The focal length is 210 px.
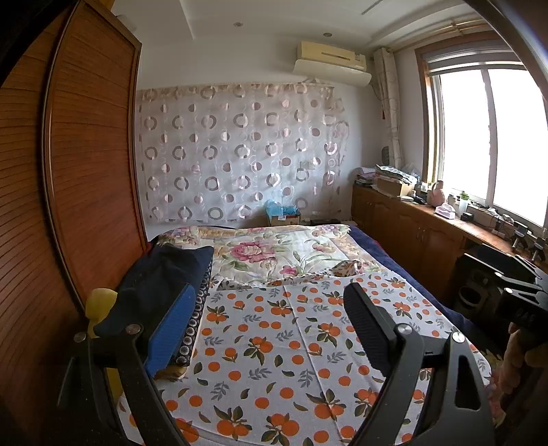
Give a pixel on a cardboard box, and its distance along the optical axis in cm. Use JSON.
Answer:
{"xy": [282, 214], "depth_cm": 200.2}

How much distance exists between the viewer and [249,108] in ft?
5.82

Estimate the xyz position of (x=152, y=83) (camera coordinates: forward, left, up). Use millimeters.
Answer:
(1501, 1160, 1464)

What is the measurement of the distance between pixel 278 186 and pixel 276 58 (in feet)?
4.47

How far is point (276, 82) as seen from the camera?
5.630ft

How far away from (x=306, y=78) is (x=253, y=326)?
2229mm

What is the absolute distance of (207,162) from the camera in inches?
74.16

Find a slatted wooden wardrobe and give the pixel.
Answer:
(86, 172)

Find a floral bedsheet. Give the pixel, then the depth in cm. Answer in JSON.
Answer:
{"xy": [274, 247], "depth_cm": 124.4}

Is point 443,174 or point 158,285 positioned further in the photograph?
point 443,174

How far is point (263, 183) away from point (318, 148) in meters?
0.66

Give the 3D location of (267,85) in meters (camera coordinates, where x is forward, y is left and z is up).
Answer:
(1.715, 0.010, 1.398)

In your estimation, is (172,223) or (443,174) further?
(172,223)

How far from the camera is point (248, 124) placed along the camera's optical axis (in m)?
1.83

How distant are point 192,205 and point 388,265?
176.3 cm

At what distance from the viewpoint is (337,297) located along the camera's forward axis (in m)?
0.45

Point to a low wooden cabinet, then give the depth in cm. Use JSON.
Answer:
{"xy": [411, 226], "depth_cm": 141.9}

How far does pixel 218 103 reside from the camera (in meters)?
1.71

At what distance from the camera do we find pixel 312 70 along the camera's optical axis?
1618 mm

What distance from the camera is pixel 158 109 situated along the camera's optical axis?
1.61 meters

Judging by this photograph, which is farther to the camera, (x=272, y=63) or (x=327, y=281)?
(x=272, y=63)
